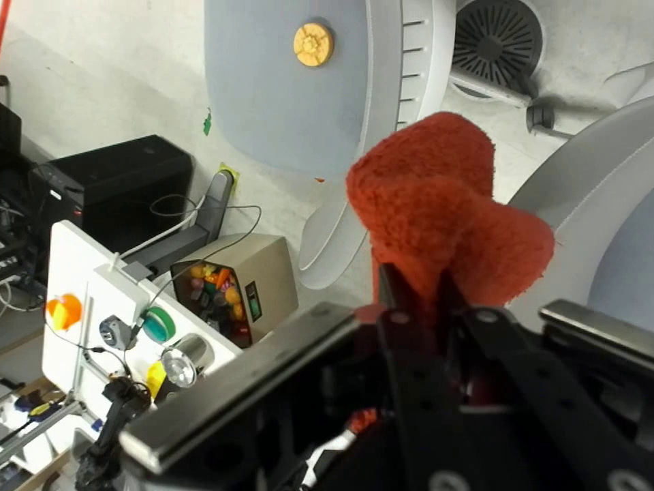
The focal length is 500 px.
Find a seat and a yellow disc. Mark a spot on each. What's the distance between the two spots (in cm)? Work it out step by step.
Seat: at (278, 110), depth ≈ 100.2 cm
Yellow disc: at (313, 44), depth ≈ 89.9 cm
Offset in the image plane ≈ 11.6 cm
Depth offset = 100.2 − 89.9 = 10.3 cm
Straight-line distance = √(offset in the image plane² + depth offset²) = √(11.6² + 10.3²) = 15.5 cm
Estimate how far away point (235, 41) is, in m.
0.993
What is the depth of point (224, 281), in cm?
161.2
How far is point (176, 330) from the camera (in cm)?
111.0
